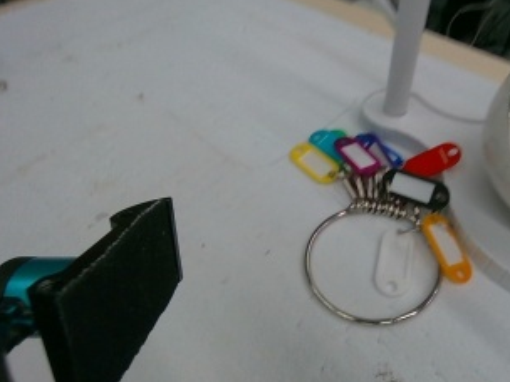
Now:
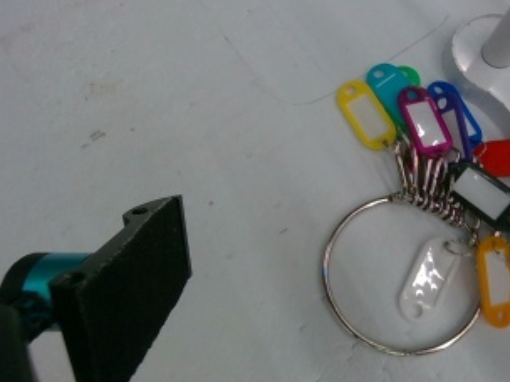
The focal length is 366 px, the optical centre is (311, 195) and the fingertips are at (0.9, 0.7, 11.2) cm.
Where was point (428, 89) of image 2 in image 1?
[355, 138]
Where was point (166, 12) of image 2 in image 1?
[152, 130]
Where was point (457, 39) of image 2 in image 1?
[365, 106]
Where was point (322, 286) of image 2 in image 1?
[308, 287]
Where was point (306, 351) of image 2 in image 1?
[306, 342]
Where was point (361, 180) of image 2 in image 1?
[321, 205]
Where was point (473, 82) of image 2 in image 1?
[385, 128]
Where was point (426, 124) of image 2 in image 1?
[359, 156]
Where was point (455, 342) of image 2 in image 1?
[431, 304]
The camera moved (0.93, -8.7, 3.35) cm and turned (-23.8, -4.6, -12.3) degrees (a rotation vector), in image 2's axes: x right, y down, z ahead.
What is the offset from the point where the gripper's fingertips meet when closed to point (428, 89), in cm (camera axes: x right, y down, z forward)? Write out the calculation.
Match in image 1: (355, 138)
Lens distortion: small
Without the rotation = (355, 138) rotated by (23.8, 4.6, 12.3) degrees = (427, -23)
Shift in y = -23 - 89 = -112 px
Pixels from centre = -23 - 195 = -218 px
Depth = (focal length * move down - pixels from centre * move ahead) / shift = (366 * (-8.7) - (-218) * 3.35) / (-112) = (-3184.2 - (-730.3)) / (-112) = -2453.9 / (-112) = 21.9 cm
Right of the camera = (x - centre x) * depth / focal length = (428 - 311) * 21.9 / 366 = 7.0 cm
Down from the camera = (y - centre y) * depth / focal length = (89 - 195) * 21.9 / 366 = -6.3 cm
Offset = (right, down, depth) - fingertips = (7.0, -6.3, 21.9) - (0.9, 0.7, 11.2) = (6.1, -7.0, 10.7) cm
Between the fingers? no
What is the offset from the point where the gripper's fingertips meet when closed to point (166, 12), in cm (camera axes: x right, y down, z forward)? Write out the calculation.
Match in image 1: (152, 130)
Lens distortion: small
Without the rotation = (152, 130) rotated by (23.8, 4.6, 12.3) degrees = (196, -82)
Shift in y = -82 - 12 = -94 px
Pixels from centre = -82 - 195 = -277 px
Depth = (focal length * move down - pixels from centre * move ahead) / shift = (366 * (-8.7) - (-277) * 3.35) / (-94) = (-3184.2 - (-927.95)) / (-94) = -2256.25 / (-94) = 24.0 cm
Right of the camera ~ -9.5 cm
Down from the camera ~ -12.2 cm
Offset = (right, down, depth) - fingertips = (-9.5, -12.2, 24.0) - (0.9, 0.7, 11.2) = (-10.4, -12.9, 12.8) cm
Between the fingers? no
